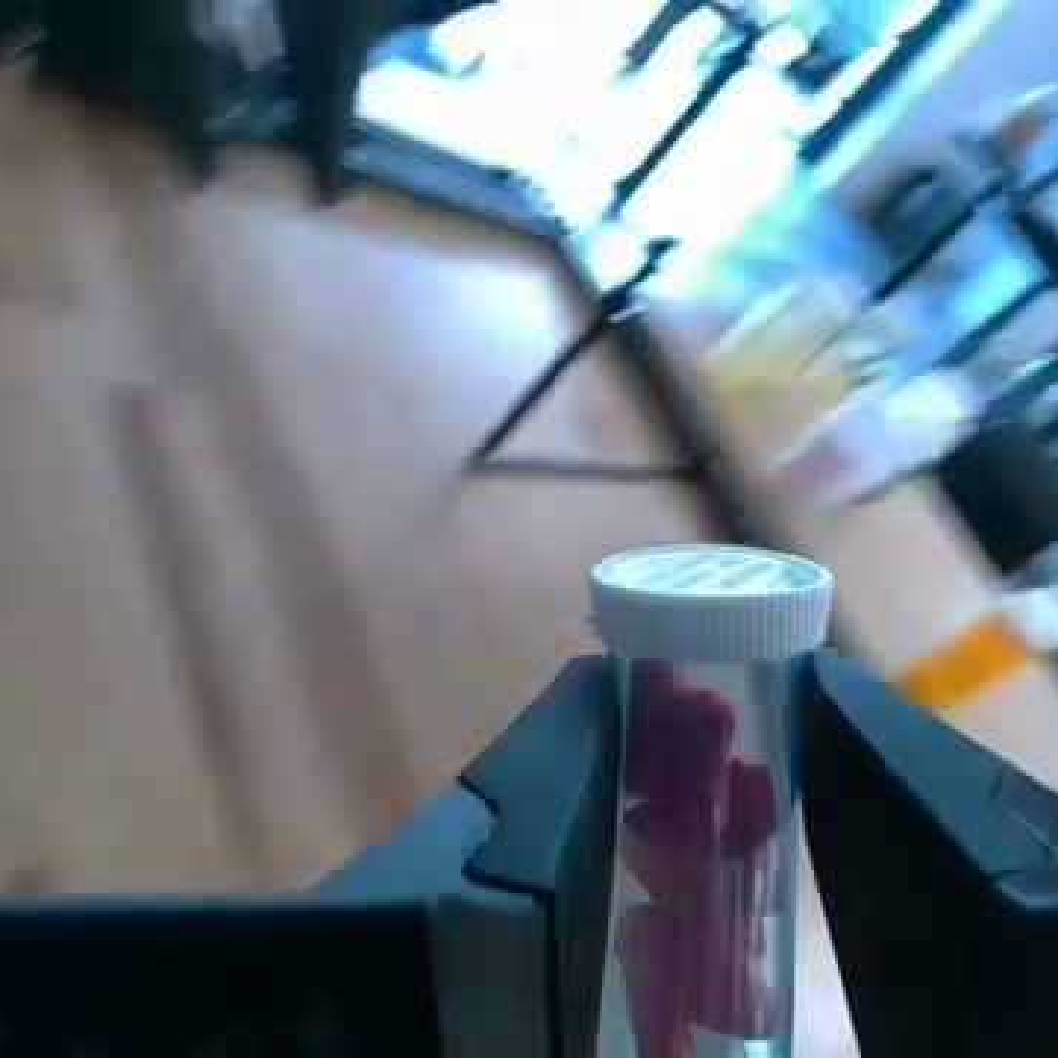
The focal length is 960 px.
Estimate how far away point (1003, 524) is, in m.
2.816
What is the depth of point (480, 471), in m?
0.558
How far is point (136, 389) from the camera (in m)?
0.426
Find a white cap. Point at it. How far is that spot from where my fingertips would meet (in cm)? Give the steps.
Where the fingertips would meet: at (713, 689), depth: about 10.9 cm
White cap: at (692, 601), depth: about 9.4 cm
Forward = object depth - fingertip depth = 9.4 - 10.9 = -1.5 cm
Right of the fingertips: about -0.4 cm
Down from the fingertips: about -1.1 cm
Total distance = sqrt(forward^2 + right^2 + down^2) = sqrt((-1.5)^2 + (-0.4)^2 + (-1.1)^2) = 1.9 cm
